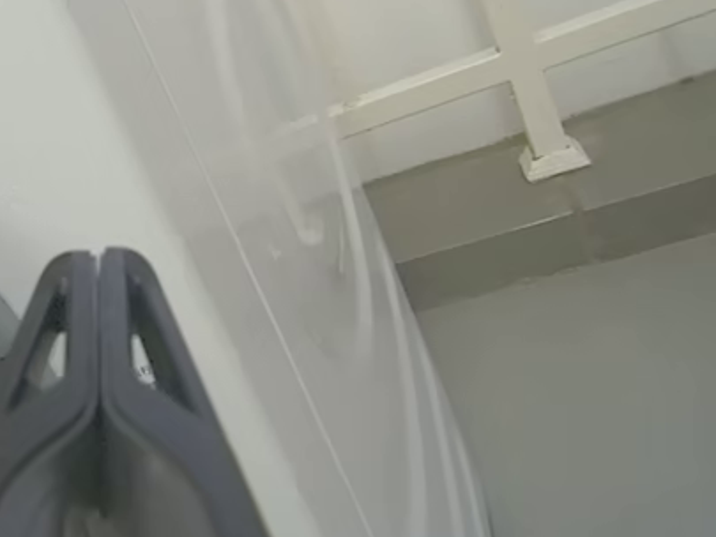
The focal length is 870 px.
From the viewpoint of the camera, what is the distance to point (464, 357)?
98.0cm

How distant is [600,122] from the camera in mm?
1121

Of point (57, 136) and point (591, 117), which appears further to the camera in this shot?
point (591, 117)

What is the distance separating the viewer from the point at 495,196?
1044 mm

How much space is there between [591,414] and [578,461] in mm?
58

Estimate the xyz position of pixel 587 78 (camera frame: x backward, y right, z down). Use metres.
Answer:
(-1.122, 0.259, -0.223)

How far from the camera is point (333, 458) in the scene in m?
0.360

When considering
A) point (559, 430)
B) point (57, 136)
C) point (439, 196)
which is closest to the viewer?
point (57, 136)

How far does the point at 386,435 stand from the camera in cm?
48.7

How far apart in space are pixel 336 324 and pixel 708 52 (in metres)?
0.819

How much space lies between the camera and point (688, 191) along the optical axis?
0.992 m

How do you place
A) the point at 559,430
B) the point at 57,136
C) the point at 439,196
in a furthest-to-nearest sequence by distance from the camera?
the point at 439,196 > the point at 559,430 > the point at 57,136

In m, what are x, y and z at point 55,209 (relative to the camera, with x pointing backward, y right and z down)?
(-0.242, -0.085, -0.015)

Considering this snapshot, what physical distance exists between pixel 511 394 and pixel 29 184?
0.726 meters

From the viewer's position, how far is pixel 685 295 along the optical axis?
964 mm

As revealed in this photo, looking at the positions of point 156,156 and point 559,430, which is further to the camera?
point 559,430

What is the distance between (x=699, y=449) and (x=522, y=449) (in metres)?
0.130

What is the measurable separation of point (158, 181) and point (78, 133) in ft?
0.097

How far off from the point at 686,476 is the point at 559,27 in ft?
1.423

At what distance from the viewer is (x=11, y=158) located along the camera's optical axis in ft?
0.769

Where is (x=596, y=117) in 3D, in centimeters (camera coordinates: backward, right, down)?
(-113.8, 26.9, -18.0)

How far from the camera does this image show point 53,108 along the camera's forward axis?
0.227m

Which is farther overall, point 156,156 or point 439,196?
point 439,196
